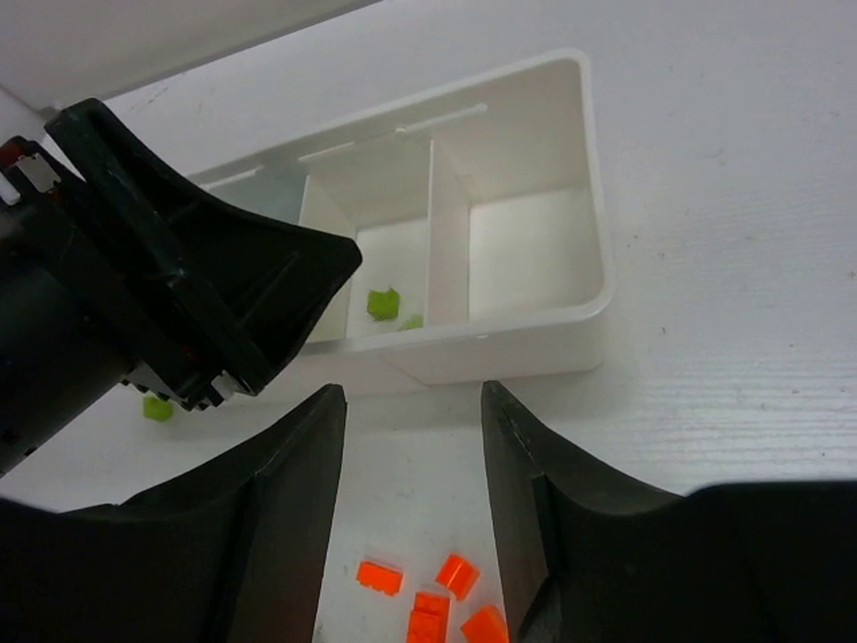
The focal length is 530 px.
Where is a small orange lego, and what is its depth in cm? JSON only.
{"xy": [376, 576], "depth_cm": 28.4}
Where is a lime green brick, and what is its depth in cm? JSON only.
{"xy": [158, 414], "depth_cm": 39.1}
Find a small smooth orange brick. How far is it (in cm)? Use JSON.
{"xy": [486, 626], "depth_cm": 24.3}
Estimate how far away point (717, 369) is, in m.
0.259
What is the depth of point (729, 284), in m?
0.272
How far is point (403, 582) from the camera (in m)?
0.282
